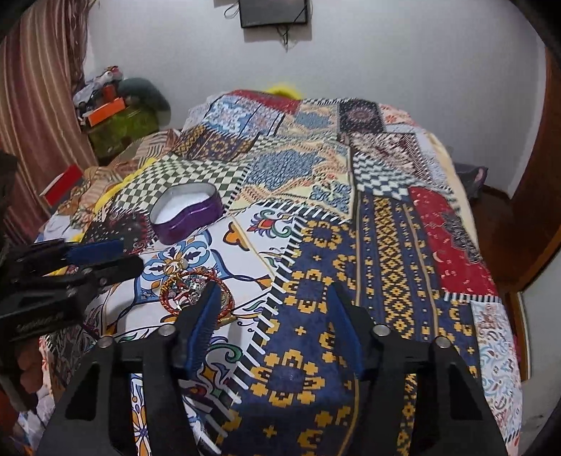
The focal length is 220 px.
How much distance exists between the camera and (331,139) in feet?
1.40

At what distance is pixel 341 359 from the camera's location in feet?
0.40

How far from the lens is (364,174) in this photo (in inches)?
13.31

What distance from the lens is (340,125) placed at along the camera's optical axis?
623 mm

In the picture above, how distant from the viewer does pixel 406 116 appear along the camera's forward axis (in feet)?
1.92

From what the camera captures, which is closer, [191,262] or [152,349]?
[152,349]

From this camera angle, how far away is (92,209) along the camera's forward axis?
0.57 m

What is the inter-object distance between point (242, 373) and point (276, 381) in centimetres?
2.0

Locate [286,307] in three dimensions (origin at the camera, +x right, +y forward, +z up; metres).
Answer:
(0.005, 0.151, -0.056)

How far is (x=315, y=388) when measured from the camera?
97 millimetres

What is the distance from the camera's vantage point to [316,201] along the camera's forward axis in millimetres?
256

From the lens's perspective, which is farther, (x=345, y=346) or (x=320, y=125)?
(x=320, y=125)

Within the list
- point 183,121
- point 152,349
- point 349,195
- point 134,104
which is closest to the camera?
point 152,349

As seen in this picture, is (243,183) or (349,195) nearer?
(349,195)

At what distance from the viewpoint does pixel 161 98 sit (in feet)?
4.20

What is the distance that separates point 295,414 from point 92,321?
0.547 feet

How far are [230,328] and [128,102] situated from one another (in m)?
1.70

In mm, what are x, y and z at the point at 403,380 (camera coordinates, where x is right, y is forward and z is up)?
(38, 48, -46)

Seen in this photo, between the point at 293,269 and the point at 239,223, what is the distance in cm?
8.1

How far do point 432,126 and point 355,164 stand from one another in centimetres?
129.8

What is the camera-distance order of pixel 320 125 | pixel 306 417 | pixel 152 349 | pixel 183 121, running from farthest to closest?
1. pixel 183 121
2. pixel 320 125
3. pixel 306 417
4. pixel 152 349

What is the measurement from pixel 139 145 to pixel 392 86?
150.8 cm

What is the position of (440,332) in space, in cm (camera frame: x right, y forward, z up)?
(13.1, 12.9, -8.2)
